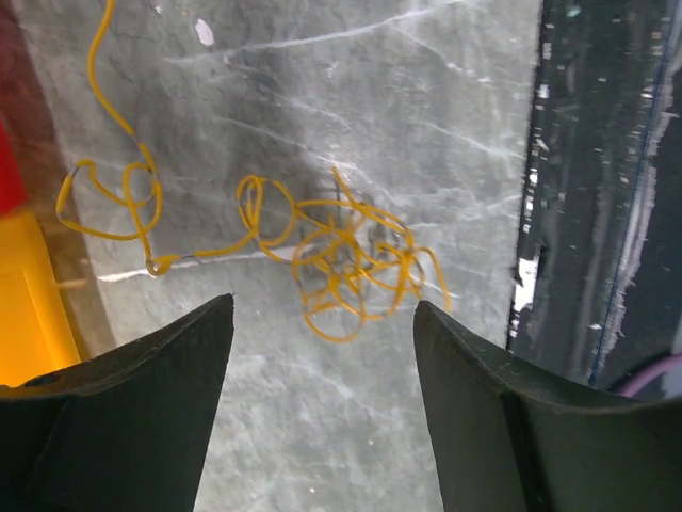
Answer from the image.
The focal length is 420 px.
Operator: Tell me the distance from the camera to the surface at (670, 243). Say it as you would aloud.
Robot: Twenty-three centimetres
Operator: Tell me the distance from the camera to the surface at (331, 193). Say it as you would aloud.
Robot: Eighteen centimetres
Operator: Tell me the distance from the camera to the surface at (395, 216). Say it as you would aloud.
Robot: Nineteen centimetres
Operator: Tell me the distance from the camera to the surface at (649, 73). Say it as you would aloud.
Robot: Nineteen centimetres
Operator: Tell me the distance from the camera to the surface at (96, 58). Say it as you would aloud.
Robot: Fourteen centimetres
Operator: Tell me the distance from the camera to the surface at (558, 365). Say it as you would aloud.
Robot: Twenty-five centimetres
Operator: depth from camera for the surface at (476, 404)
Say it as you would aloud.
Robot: Eight centimetres
